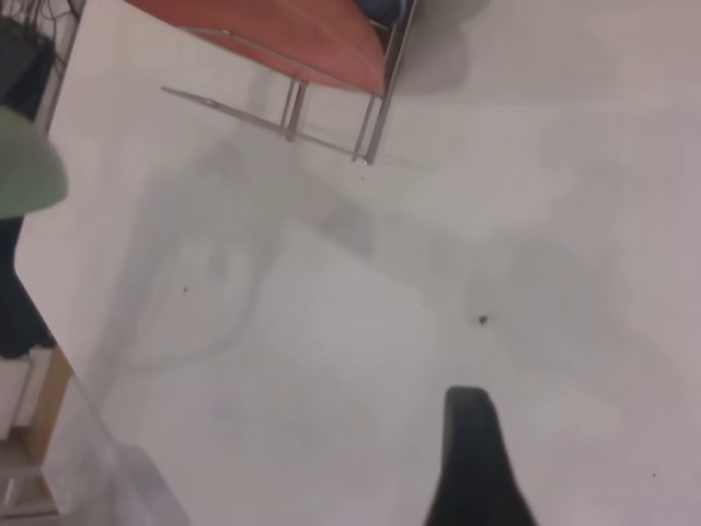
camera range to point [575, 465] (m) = 0.278
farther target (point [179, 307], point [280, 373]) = point [179, 307]
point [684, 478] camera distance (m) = 0.247
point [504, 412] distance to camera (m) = 0.305
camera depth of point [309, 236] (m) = 0.423
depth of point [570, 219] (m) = 0.293
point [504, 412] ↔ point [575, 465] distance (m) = 0.039
